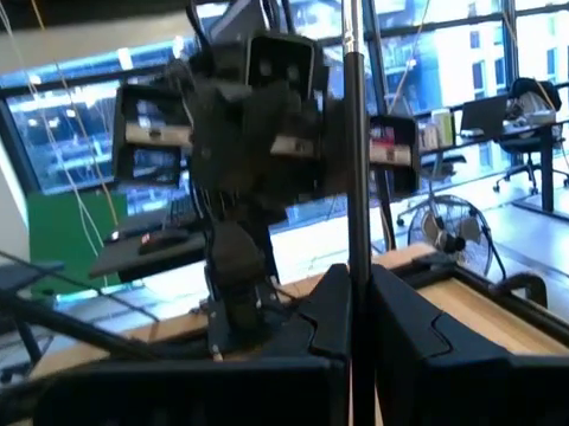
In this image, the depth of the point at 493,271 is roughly 2.2 meters.
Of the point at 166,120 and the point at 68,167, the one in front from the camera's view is the point at 166,120.
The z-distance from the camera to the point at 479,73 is 3.6 meters.
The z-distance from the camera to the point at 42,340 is 2.5 meters.
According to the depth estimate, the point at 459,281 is 0.6 meters from the camera.
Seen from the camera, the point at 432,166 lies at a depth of 3.0 meters.
